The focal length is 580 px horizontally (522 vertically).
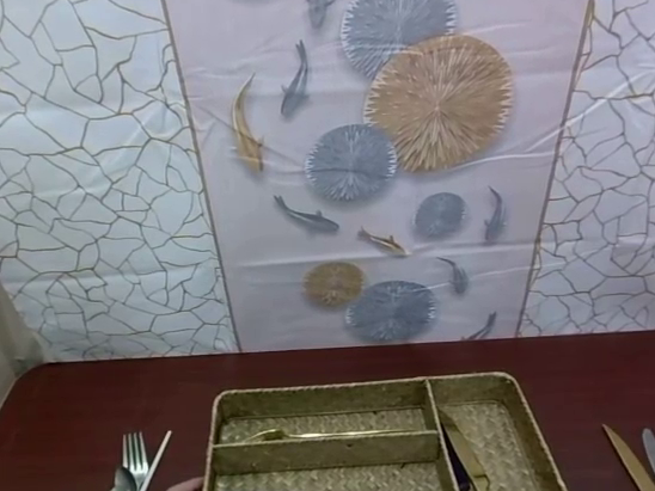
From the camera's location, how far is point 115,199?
636mm

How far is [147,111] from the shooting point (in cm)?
58.0

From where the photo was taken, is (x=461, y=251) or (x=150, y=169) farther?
(x=461, y=251)

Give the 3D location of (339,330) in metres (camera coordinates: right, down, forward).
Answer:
(0.016, 0.130, 0.797)

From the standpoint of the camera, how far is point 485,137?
24.56 inches

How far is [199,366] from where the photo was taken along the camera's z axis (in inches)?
31.96

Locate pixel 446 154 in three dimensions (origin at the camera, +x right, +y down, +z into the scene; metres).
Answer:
(0.129, -0.110, 0.634)

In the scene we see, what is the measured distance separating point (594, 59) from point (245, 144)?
1.188ft

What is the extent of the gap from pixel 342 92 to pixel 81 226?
0.336m

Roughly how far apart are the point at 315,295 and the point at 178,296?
0.176 metres

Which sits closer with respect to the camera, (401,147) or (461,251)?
(401,147)

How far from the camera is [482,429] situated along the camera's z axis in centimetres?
68.5

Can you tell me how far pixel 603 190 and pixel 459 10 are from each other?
290 millimetres

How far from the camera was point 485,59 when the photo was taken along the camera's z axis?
573 mm

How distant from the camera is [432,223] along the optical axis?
27.10 inches

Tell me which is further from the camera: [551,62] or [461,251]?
[461,251]

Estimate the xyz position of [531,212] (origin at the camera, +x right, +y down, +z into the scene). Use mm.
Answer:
(240, -43, 688)

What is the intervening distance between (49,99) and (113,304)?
0.965 feet

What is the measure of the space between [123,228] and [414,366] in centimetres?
42.0

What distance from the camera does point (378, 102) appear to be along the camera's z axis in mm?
592

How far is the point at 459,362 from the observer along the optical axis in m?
0.775
